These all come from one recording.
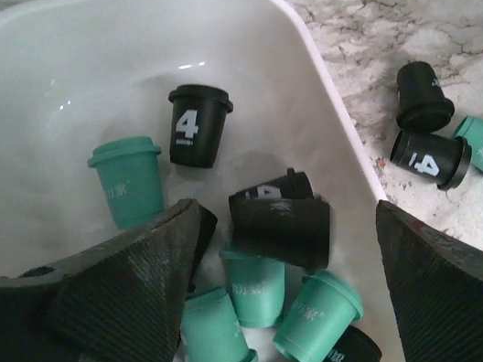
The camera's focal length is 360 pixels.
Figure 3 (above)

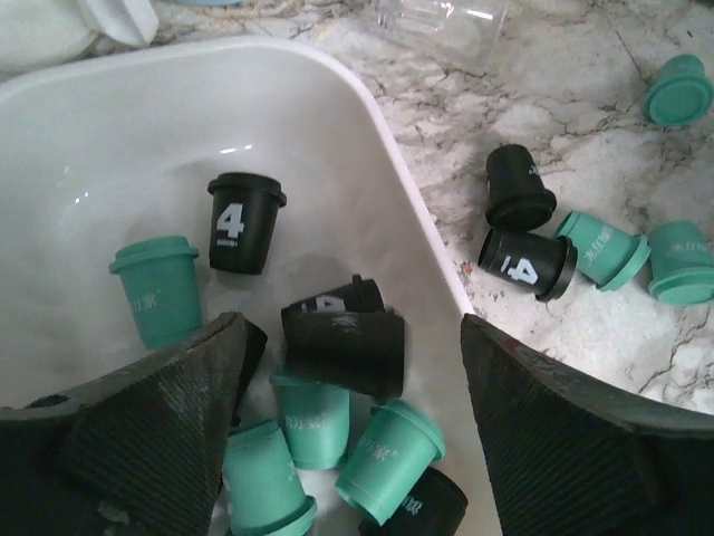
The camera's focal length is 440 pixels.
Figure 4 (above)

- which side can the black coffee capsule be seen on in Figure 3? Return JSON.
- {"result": "right"}
